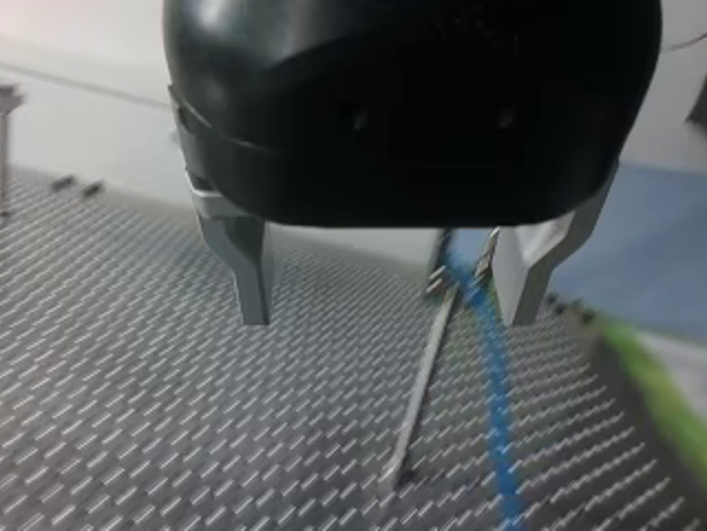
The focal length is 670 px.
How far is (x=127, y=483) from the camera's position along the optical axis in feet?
0.987

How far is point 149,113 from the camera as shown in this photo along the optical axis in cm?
114.0

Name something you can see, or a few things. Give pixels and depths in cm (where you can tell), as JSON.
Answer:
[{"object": "thin post", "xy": [429, 370], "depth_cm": 33.6}, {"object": "blue cable", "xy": [498, 388]}]

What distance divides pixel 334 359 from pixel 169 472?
176mm

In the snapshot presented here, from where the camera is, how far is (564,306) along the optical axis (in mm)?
724

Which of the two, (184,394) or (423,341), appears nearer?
(184,394)

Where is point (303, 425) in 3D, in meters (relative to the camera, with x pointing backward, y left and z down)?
(-0.381, 0.028, 0.092)

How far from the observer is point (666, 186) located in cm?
110.9

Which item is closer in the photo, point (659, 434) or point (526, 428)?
point (526, 428)

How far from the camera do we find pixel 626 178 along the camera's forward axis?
111.9 cm

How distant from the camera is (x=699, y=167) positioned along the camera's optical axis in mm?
1354

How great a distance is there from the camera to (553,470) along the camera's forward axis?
0.405 meters

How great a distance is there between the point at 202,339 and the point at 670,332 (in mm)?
603

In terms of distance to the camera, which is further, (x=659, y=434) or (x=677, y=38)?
(x=677, y=38)

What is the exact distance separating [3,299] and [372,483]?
26.9cm

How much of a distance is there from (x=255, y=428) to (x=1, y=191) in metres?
0.348

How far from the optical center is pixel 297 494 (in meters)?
0.323

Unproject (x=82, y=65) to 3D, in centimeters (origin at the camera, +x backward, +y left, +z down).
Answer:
(-124.9, 50.2, -37.1)
